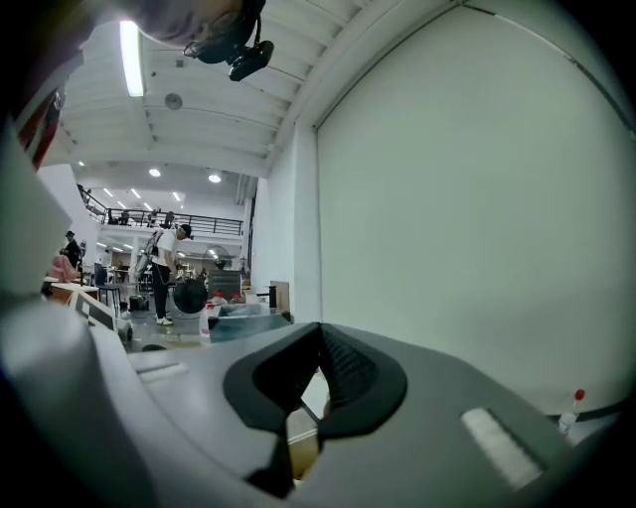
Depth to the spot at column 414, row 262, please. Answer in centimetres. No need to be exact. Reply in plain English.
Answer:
The camera is separated from the spot at column 414, row 262 by 53 cm.
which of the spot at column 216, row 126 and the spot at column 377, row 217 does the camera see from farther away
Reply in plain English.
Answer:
Comparing the spot at column 216, row 126 with the spot at column 377, row 217, the object at greater depth is the spot at column 216, row 126.
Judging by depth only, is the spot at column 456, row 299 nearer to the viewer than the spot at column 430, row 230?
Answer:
yes
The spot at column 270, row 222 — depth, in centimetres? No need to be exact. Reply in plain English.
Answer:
In this image, the depth of the spot at column 270, row 222 is roughly 173 cm.
